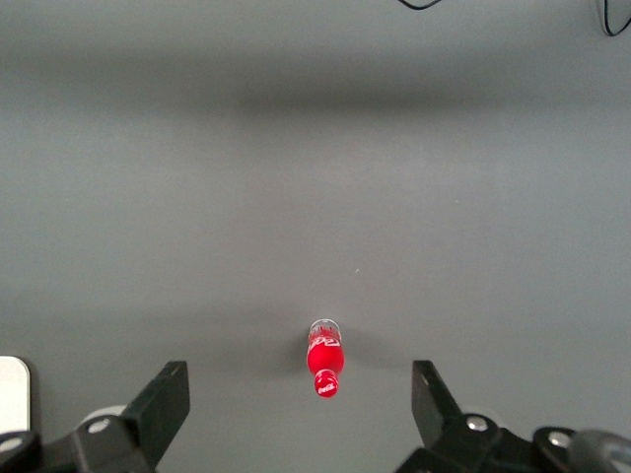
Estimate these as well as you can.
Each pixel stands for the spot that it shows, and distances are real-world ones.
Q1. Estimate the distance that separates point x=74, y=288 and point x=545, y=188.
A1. 76.3 cm.

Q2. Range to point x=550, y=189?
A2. 61.5 cm.

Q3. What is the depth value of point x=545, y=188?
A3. 61.4 cm.

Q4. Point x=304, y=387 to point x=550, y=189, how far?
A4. 50.7 cm.

